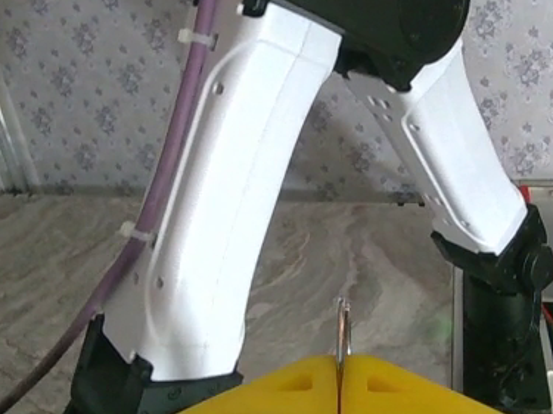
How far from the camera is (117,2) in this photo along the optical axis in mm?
834

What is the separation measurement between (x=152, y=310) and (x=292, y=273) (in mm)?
414

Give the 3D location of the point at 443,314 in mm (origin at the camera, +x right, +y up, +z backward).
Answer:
(168, -108, -578)

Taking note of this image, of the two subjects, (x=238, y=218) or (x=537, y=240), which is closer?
(x=238, y=218)

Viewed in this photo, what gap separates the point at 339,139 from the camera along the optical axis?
0.840 meters

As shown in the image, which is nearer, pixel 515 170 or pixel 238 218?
pixel 238 218

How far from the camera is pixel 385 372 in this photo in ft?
0.273

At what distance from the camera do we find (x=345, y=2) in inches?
9.70

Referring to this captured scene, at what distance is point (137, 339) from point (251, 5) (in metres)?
0.156

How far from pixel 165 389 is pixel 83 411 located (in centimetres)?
6.2

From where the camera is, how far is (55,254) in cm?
78.4

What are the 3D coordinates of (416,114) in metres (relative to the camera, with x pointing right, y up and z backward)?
(0.082, 0.055, -0.332)

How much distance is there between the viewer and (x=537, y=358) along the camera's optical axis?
49.6 cm

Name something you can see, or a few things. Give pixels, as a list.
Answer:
- keyring (341, 327)

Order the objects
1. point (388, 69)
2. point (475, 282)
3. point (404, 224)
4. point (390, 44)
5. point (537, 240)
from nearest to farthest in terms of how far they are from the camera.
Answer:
1. point (390, 44)
2. point (388, 69)
3. point (537, 240)
4. point (475, 282)
5. point (404, 224)

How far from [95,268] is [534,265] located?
0.517 metres

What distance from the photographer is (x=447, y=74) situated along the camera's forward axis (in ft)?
1.082

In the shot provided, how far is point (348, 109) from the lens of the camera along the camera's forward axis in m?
0.813
